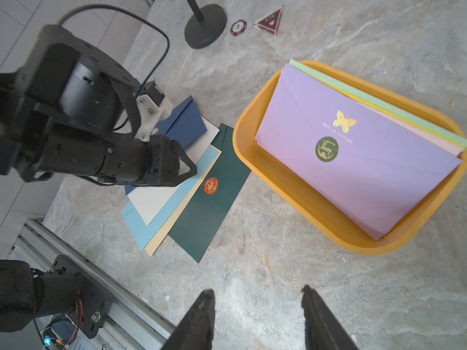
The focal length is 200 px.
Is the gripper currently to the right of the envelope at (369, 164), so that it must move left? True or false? False.
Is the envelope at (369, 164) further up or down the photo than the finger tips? Up.
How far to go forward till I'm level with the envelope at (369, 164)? About 14 cm.
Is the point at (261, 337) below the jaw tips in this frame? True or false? True.
